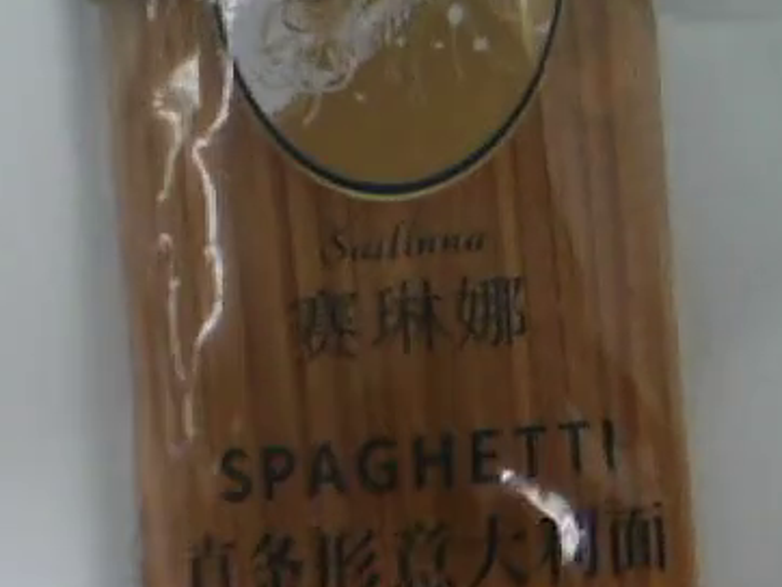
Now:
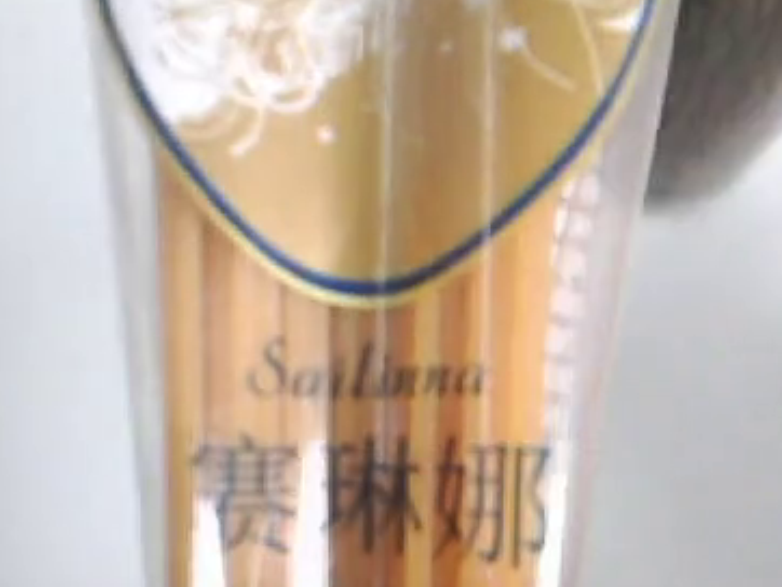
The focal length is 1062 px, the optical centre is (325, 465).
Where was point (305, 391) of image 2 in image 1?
moved
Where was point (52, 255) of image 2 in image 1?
out of view
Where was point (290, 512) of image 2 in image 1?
moved
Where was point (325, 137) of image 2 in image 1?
moved
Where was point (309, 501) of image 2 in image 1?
moved
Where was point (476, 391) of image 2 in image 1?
moved
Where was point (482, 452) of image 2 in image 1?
moved
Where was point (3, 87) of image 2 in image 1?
out of view
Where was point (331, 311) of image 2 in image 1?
moved
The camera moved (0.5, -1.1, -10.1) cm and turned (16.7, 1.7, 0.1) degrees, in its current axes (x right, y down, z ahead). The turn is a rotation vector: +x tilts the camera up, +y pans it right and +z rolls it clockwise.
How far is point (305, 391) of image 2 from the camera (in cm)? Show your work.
Same point in image 1: it moved, so can't triangulate
Depth ≈ 8.5 cm
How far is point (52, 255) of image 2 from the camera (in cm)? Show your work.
Same point in image 1: out of view, so can't triangulate
Depth ≈ 29.0 cm
